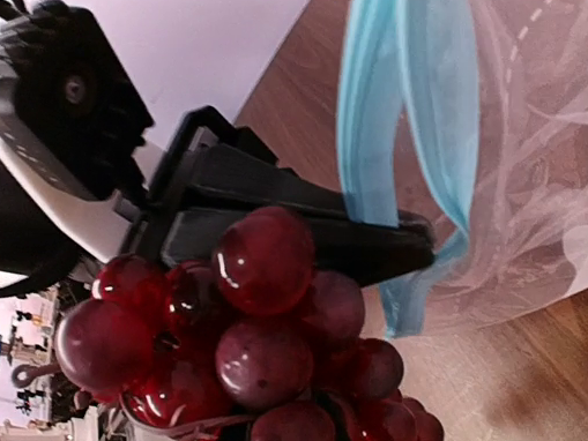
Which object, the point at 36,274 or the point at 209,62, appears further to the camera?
the point at 209,62

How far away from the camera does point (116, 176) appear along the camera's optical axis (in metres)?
0.104

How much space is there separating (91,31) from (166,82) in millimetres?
642

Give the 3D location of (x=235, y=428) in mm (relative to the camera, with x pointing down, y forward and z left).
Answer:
(43, 72, 12)

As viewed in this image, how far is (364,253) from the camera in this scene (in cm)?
11.0

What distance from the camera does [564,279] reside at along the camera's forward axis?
0.674ft

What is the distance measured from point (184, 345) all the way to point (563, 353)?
22.4 cm

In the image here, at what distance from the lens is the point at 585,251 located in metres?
0.196

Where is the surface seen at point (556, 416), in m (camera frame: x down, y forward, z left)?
(0.120, 0.181, -0.159)

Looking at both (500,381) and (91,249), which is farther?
(500,381)

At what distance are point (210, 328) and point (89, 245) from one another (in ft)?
0.219

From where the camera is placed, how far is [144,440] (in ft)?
2.177

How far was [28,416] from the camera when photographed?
2.669 metres

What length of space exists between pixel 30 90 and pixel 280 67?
23.26 inches

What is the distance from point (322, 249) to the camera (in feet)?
0.364

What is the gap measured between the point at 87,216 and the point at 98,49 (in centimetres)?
5.8

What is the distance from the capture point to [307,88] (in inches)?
20.63

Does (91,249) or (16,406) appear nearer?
(91,249)

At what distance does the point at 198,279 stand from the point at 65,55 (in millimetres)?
64

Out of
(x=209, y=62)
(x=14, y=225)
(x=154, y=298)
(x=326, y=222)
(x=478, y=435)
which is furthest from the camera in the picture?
(x=209, y=62)

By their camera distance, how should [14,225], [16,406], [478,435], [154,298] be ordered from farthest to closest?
1. [16,406]
2. [478,435]
3. [14,225]
4. [154,298]

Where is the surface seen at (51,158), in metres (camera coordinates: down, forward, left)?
(-0.015, 0.085, 0.061)

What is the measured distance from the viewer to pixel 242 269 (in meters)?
0.081
